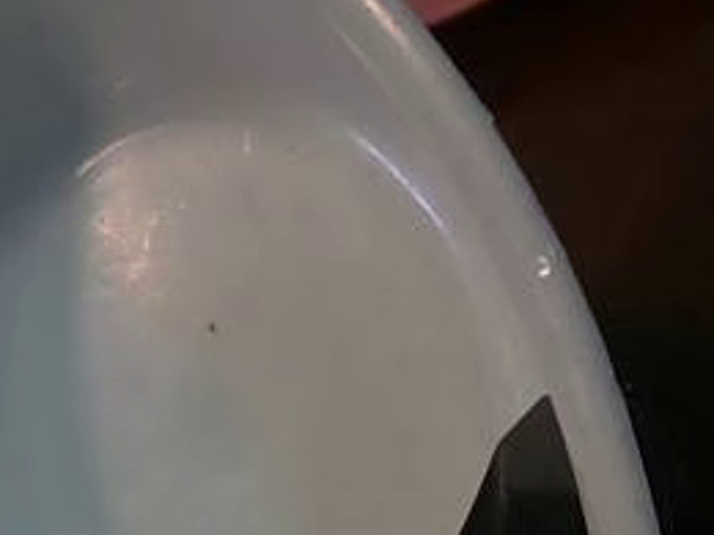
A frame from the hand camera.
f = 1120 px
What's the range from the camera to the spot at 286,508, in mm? 138 millimeters
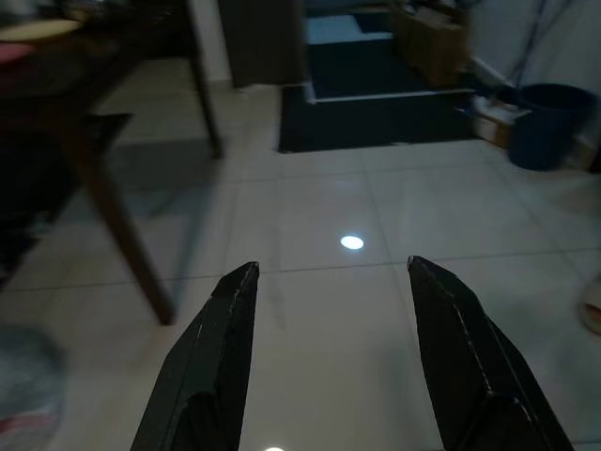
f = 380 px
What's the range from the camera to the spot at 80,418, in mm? 925 millimeters
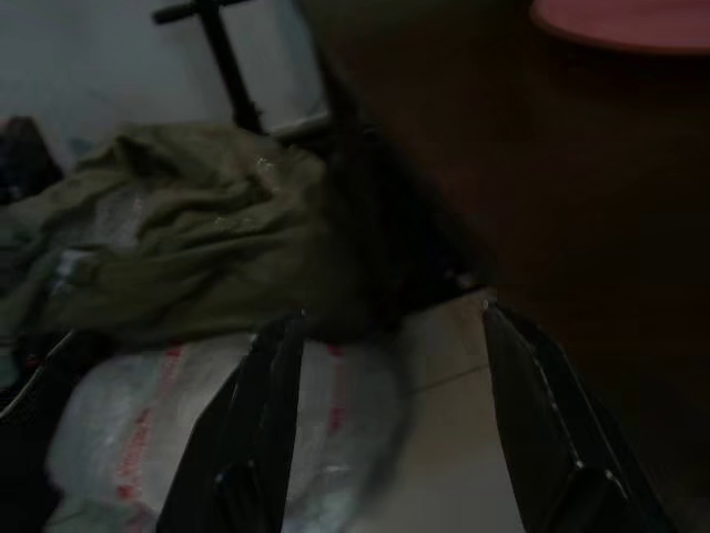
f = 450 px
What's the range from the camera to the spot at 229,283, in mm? 709 millimeters
